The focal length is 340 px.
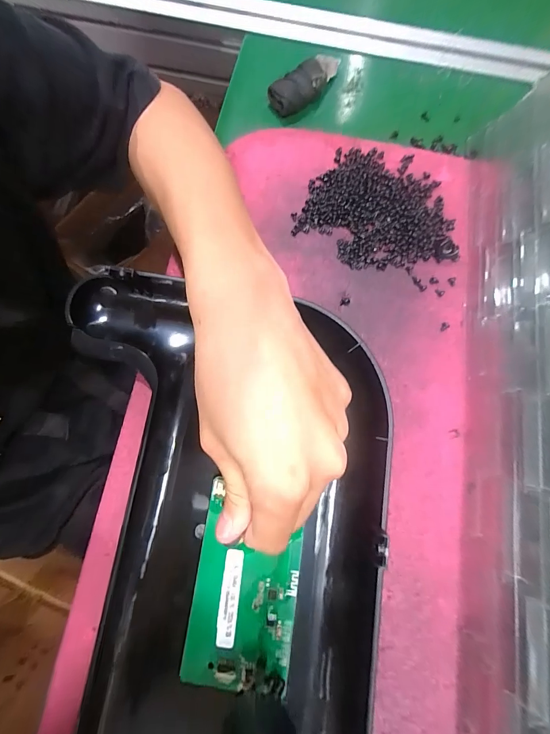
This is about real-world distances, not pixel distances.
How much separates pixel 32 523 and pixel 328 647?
32.5 centimetres

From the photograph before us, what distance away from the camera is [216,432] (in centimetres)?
16.1

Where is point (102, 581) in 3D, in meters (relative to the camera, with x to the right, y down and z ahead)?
(-0.108, 0.128, 0.227)

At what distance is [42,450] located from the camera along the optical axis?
1.189ft

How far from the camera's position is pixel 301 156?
0.250 meters

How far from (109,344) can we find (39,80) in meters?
0.170

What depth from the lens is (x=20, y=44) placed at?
15.8cm

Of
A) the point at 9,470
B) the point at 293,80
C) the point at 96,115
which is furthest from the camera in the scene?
the point at 9,470

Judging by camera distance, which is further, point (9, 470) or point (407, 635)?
point (9, 470)

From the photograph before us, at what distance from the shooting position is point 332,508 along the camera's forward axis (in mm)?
240

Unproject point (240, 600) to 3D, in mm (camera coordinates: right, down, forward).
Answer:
(-22, 133, 226)

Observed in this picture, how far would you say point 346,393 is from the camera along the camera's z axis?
7.36 inches

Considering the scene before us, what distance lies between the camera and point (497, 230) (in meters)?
0.235

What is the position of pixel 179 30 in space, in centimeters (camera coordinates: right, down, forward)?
(-9.4, -33.4, 27.4)

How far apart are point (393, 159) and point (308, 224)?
91 mm

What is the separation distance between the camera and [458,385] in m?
0.253

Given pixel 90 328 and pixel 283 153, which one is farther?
pixel 283 153

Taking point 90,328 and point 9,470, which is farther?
point 9,470

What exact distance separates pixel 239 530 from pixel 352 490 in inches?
3.52

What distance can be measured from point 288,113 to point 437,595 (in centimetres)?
36.7

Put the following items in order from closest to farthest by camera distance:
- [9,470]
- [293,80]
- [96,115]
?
1. [96,115]
2. [293,80]
3. [9,470]

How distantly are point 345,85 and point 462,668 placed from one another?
42.3 centimetres

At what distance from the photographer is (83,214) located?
0.224 metres
